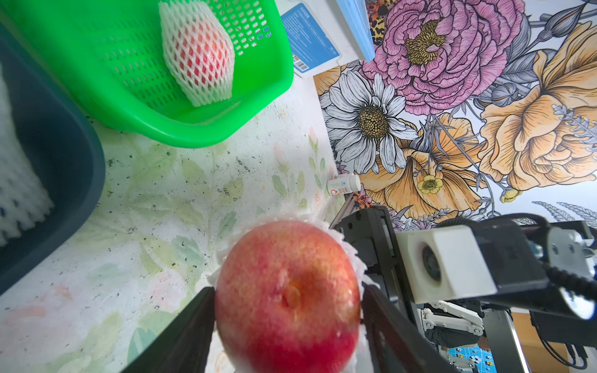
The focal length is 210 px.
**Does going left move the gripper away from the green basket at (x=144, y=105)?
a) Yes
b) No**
b) No

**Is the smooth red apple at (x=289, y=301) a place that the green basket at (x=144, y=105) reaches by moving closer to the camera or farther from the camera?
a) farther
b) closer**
b) closer

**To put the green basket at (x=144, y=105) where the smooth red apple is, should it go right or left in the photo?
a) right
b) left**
a) right

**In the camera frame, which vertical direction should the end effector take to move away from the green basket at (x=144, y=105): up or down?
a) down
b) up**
a) down

